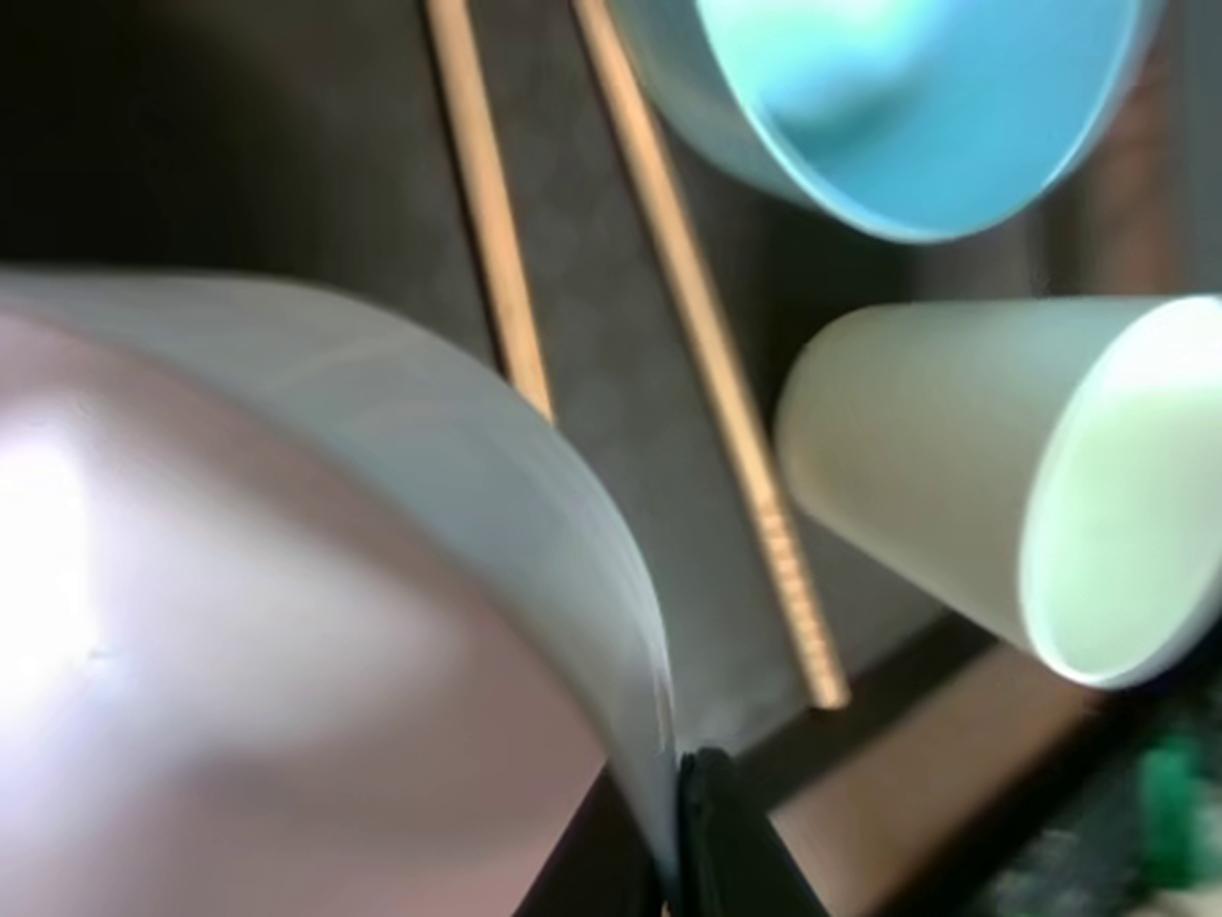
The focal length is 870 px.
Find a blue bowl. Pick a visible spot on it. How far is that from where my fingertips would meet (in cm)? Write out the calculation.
Where the fingertips would meet: pixel (651, 792), depth ≈ 9.5 cm
Blue bowl: pixel (907, 111), depth ≈ 20.1 cm
Forward = object depth - fingertip depth = 20.1 - 9.5 = 10.6 cm
Right of the fingertips ≈ 5.8 cm
Down from the fingertips ≈ -12.0 cm
Total distance = sqrt(forward^2 + right^2 + down^2) = sqrt(10.6^2 + 5.8^2 + (-12.0)^2) = 17.0 cm
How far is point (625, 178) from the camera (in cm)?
18.3
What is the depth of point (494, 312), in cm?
17.4
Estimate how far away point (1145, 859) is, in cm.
37.2
